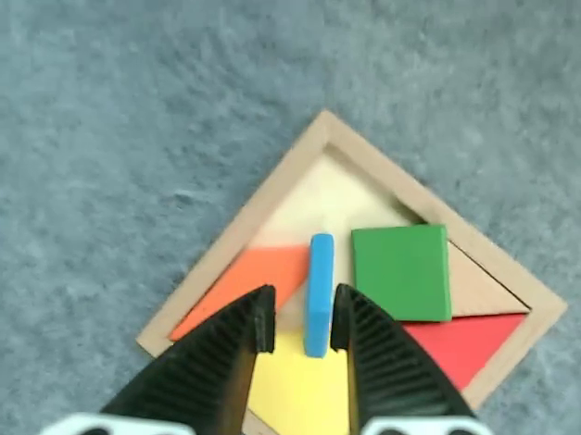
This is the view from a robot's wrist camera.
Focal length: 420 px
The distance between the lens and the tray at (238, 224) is 7in.
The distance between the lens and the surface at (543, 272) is 6in.
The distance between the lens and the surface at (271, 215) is 7in.
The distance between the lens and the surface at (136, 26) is 7in.
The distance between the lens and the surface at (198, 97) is 7in.
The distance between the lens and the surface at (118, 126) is 7in.
